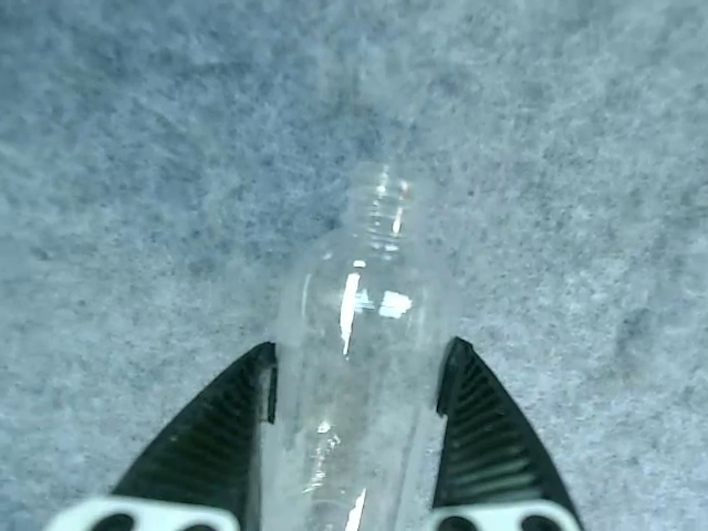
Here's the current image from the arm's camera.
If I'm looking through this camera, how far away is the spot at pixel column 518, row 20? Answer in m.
0.12 m
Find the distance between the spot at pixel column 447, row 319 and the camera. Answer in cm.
14 cm
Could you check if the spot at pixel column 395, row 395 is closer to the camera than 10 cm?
no
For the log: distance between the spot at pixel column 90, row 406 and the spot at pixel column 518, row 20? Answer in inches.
6 in
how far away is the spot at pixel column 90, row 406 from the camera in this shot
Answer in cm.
16 cm
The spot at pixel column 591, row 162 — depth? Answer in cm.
13 cm
